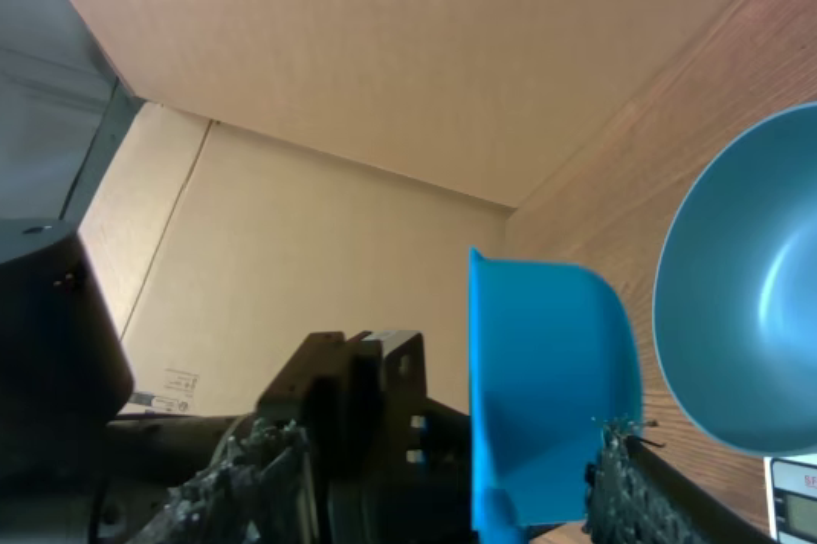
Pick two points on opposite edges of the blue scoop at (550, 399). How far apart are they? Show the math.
Real size: about 4.6 cm
Endpoints: (470, 400), (640, 398)
Size in pixels = sqrt((640 - 470)^2 + (400 - 398)^2) = 170 px
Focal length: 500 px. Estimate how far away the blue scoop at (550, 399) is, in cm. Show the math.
Depth = focal length * real size / size in pixels = 500 * 4.6 / 170 = 13.5 cm
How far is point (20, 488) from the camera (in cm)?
14.4
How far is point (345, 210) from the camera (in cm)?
94.8
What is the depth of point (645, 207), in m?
0.54
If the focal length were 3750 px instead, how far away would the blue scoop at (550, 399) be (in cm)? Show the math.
Depth = focal length * real size / size in pixels = 3750 * 4.6 / 170 = 101.5 cm
